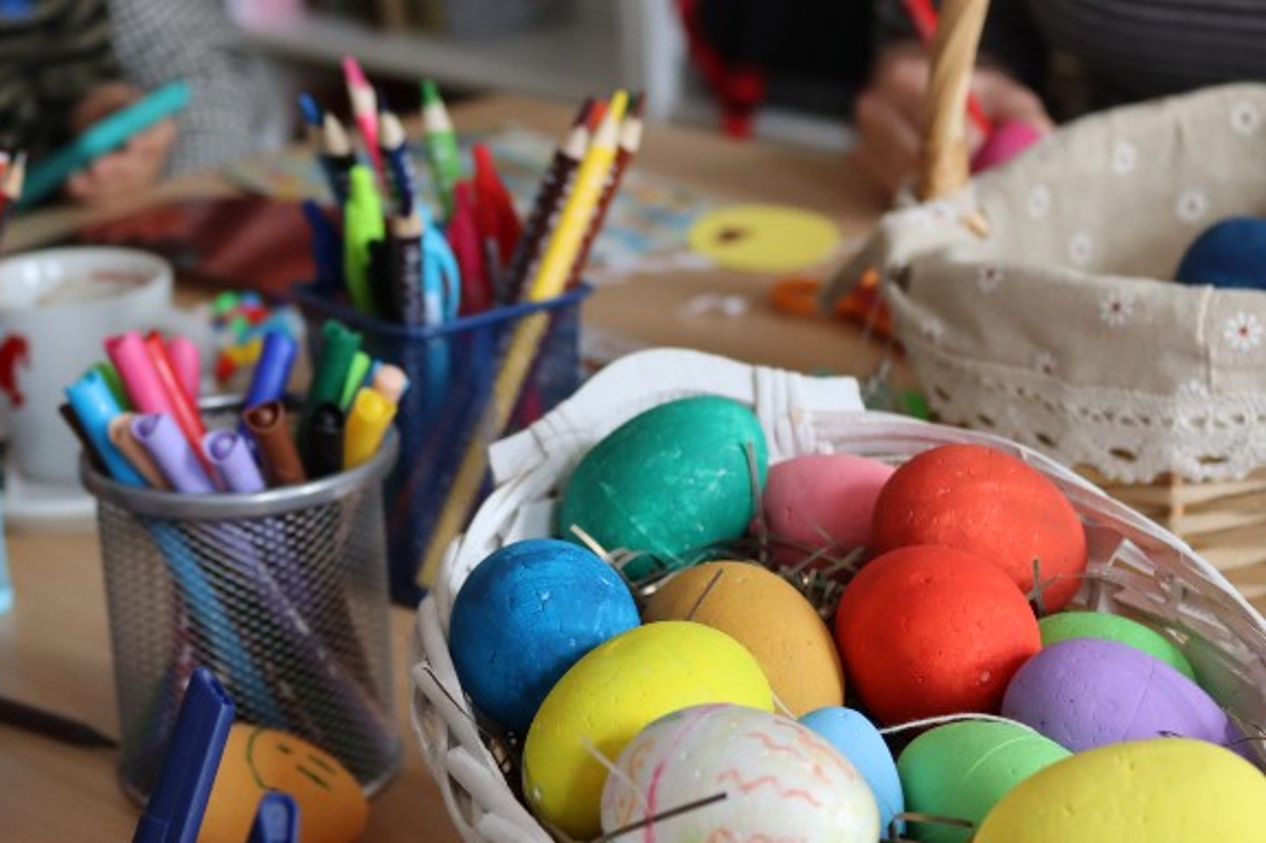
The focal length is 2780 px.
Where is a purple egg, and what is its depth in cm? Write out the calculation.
Pixel: (1109, 697)
Edge pixels: (1008, 683), (1227, 716)
Span in the image = sqrt((1227 - 1008)^2 + (716 - 683)^2) = 221 px
Real span ≈ 5.2 cm
Depth = focal length * real span / span in the image = 2780 * 5.2 / 221 = 65.4 cm
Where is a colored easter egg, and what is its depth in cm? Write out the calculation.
Pixel: (751, 822)
Edge pixels: (604, 795), (876, 835)
Span in the image = sqrt((876 - 604)^2 + (835 - 795)^2) = 275 px
Real span ≈ 5.8 cm
Depth = focal length * real span / span in the image = 2780 * 5.8 / 275 = 58.6 cm
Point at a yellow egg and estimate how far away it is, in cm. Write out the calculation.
Pixel: (624, 710)
Edge pixels: (523, 789), (727, 635)
Span in the image = sqrt((727 - 523)^2 + (789 - 635)^2) = 256 px
Real span ≈ 5.8 cm
Depth = focal length * real span / span in the image = 2780 * 5.8 / 256 = 63.0 cm
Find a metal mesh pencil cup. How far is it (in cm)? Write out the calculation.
Pixel: (255, 613)
Edge pixels: (102, 552), (391, 670)
Span in the image = sqrt((391 - 102)^2 + (670 - 552)^2) = 312 px
Real span ≈ 8.8 cm
Depth = focal length * real span / span in the image = 2780 * 8.8 / 312 = 78.4 cm
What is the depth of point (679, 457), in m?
0.733
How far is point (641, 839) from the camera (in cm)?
59.3
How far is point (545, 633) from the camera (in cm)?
66.3
